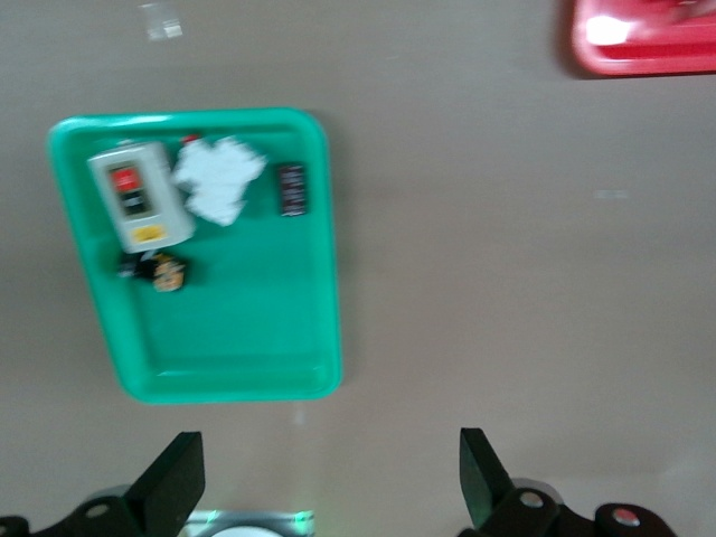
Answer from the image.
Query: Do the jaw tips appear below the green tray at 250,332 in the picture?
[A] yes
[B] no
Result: A
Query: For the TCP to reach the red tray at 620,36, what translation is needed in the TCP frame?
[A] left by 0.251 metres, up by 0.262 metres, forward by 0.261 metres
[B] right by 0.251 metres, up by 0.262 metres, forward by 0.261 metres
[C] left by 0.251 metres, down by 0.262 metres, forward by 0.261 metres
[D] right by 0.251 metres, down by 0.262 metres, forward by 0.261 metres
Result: B
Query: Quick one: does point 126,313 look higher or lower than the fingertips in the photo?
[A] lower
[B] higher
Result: B
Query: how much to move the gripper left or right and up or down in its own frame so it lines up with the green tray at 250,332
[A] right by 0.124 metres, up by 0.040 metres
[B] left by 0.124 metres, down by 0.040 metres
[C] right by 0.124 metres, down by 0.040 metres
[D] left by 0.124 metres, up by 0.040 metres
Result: B
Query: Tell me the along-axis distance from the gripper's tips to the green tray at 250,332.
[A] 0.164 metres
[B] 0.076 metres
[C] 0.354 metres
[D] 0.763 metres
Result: C
